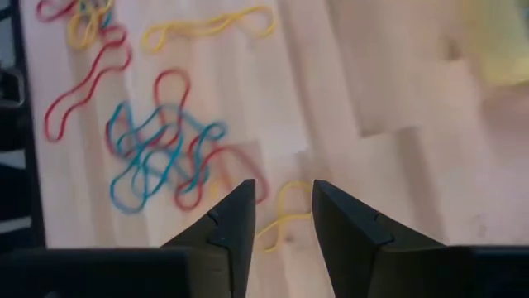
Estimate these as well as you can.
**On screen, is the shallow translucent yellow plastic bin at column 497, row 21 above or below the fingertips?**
above

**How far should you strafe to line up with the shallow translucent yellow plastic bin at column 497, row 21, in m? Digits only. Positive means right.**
+0.166

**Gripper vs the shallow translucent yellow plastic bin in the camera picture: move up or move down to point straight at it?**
up

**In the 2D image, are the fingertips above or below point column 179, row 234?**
above

